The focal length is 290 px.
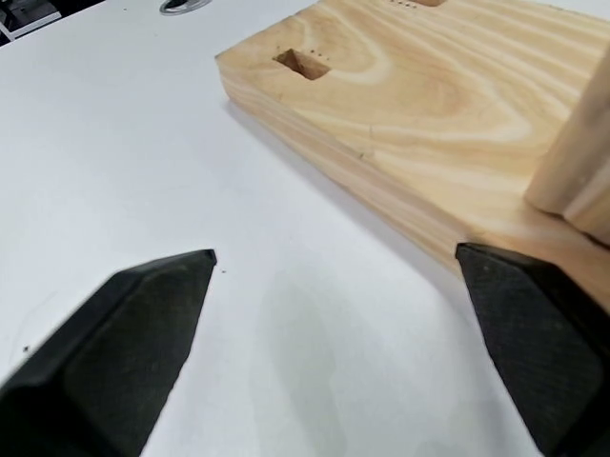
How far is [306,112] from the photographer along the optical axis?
0.142m

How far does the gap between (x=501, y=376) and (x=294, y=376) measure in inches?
2.63

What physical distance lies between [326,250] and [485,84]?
4.30 inches

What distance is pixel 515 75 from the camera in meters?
0.138

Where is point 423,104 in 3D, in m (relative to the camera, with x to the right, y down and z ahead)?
(0.048, -0.063, 0.132)

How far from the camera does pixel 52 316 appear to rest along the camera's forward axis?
13.3cm

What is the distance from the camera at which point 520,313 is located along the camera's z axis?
0.220 ft

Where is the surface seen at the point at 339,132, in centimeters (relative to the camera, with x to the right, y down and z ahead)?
(1.0, -5.1, 13.2)

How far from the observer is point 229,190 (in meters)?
0.160

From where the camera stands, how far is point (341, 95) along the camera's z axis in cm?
14.2

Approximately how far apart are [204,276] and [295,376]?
0.051 metres

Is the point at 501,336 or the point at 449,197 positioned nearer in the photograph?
the point at 501,336

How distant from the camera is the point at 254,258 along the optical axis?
13.6cm

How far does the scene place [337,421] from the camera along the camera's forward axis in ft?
0.319

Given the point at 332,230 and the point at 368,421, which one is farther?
the point at 332,230

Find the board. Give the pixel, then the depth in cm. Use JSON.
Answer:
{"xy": [430, 114], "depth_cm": 12.7}

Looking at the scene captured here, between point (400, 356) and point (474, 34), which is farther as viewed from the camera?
point (474, 34)

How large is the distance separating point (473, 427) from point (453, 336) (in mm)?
29
